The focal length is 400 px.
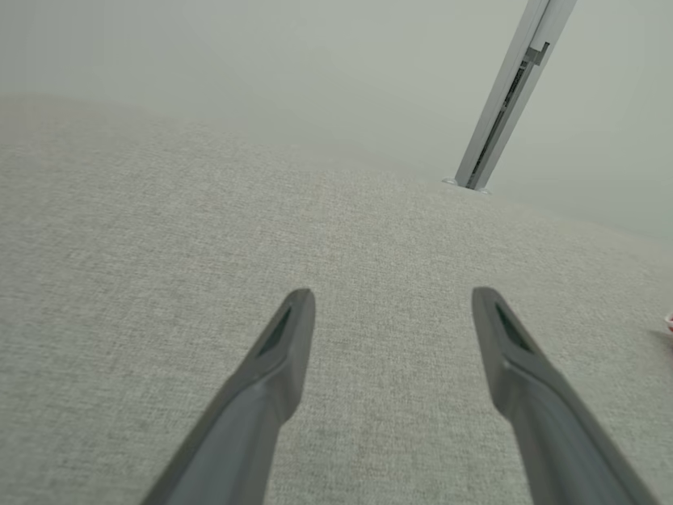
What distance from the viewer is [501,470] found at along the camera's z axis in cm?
15.3

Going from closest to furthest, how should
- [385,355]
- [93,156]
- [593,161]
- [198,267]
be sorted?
[385,355] < [198,267] < [93,156] < [593,161]

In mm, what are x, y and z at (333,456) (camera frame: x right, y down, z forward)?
(-1, 78, 150)

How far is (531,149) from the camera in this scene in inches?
28.31

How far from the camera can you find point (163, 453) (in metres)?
0.144

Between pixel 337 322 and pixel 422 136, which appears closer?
pixel 337 322

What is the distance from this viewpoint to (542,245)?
32.4cm

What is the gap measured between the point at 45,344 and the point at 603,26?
792 millimetres

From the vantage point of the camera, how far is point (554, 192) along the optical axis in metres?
0.765

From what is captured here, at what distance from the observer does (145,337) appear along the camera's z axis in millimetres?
181

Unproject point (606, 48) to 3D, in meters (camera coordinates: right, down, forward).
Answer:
(0.444, -0.342, 0.601)

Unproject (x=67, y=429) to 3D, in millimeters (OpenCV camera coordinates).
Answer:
(-93, 62, 147)

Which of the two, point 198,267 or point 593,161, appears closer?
point 198,267

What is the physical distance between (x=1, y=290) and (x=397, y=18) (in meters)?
0.622

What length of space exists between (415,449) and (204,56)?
706 millimetres

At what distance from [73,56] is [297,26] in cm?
36.9

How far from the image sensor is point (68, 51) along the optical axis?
0.706 metres

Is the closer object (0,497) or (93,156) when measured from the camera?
(0,497)

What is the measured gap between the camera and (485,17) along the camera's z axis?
0.603 meters

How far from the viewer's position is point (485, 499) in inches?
5.67

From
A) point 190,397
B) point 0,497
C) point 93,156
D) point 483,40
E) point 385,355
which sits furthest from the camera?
point 483,40

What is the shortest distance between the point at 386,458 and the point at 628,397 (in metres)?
0.150

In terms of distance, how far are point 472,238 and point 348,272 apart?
0.402ft
